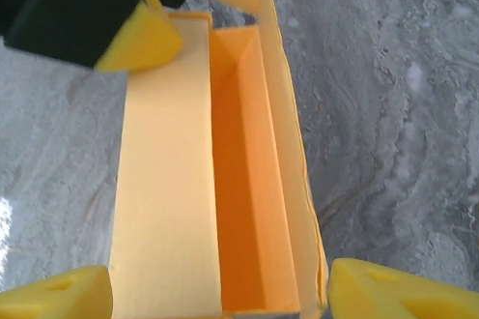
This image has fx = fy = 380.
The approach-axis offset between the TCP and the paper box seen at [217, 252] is 31 mm.
